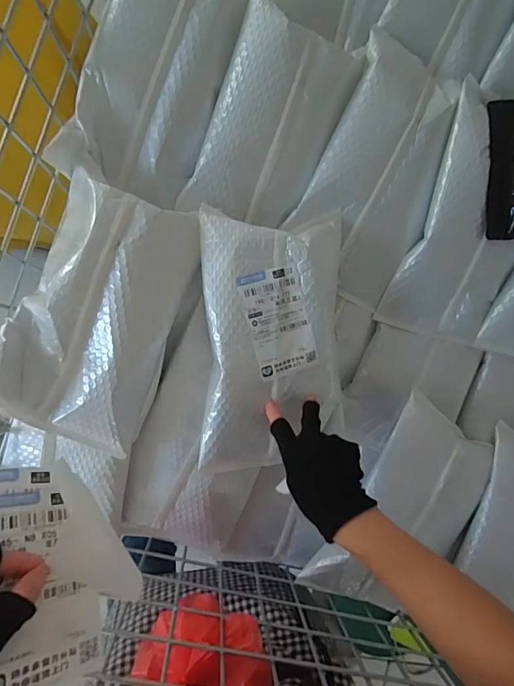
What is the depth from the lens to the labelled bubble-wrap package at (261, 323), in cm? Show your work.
Edge pixels: (212, 208), (212, 474)
Actual size across the view ~ 33.4 cm
Size in the image = 474 - 208 = 266 px
Focal length ~ 400 px
Depth = focal length * actual size / size in the image = 400 * 33.4 / 266 = 50.2 cm
